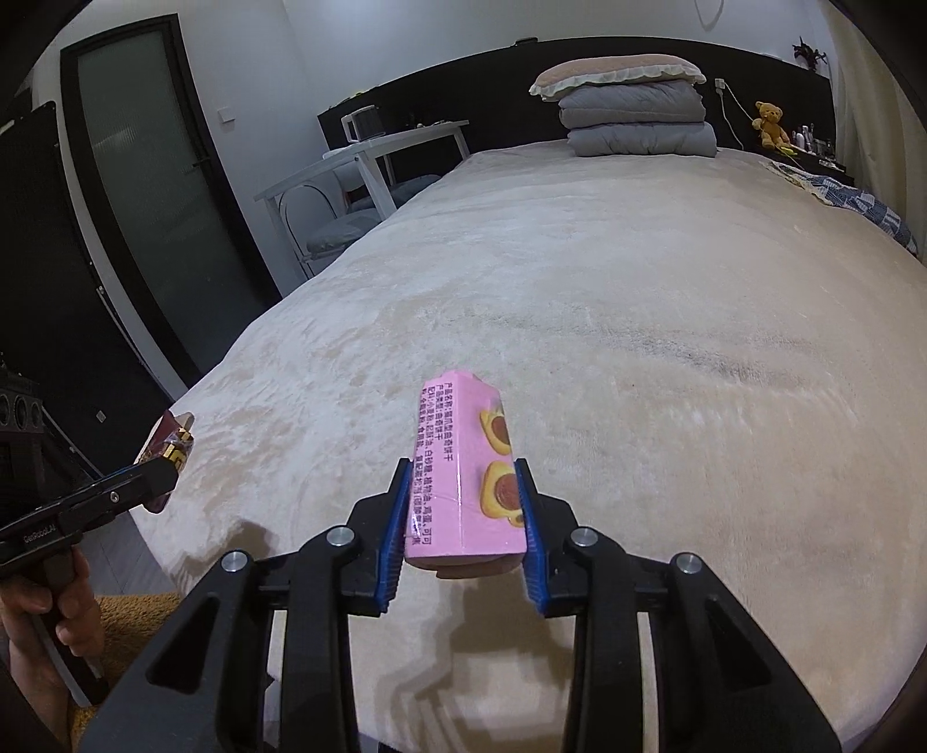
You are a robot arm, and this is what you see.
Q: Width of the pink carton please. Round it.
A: Roughly 0.03m
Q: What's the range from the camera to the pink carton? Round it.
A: Roughly 0.09m
